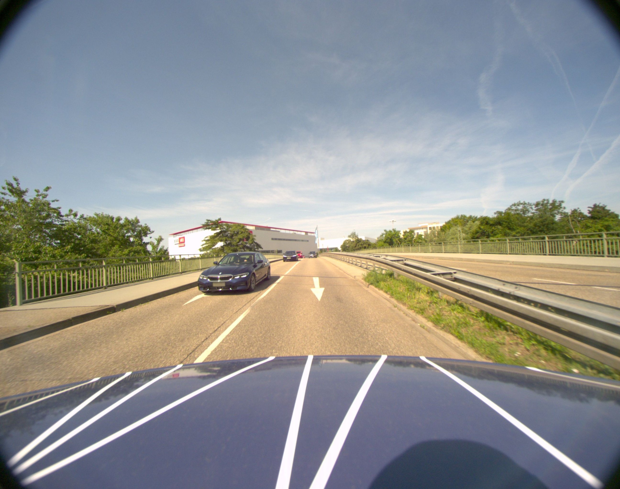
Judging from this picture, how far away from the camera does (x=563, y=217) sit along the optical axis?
54934 millimetres

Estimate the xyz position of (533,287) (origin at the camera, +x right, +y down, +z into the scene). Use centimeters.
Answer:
(741, 134, 725)

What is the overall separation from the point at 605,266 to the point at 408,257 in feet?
49.5

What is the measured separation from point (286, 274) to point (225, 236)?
118ft

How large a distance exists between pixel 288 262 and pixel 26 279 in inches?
873

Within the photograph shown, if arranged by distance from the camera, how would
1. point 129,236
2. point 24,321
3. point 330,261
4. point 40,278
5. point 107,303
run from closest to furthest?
point 24,321 < point 107,303 < point 40,278 < point 129,236 < point 330,261

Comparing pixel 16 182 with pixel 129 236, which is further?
pixel 129 236

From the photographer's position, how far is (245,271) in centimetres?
776

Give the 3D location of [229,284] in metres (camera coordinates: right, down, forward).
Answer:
(-2.64, 1.21, 7.03)

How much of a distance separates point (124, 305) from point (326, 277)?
8620mm

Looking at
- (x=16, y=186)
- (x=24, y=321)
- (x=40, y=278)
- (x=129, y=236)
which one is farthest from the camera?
(x=129, y=236)

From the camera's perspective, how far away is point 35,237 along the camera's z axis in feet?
40.1

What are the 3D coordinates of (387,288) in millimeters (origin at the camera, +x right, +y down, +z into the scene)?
(2522, 1388, 7237)

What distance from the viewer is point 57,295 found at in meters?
7.98

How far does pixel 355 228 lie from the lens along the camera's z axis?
243ft

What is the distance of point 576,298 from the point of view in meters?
5.74

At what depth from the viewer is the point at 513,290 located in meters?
6.91

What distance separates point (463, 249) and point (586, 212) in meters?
57.6

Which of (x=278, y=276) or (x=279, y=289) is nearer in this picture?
(x=279, y=289)

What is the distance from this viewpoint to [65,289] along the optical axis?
7.17 m

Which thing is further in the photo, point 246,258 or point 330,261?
point 330,261

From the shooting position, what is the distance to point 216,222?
4433 centimetres

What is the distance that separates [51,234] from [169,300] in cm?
1354
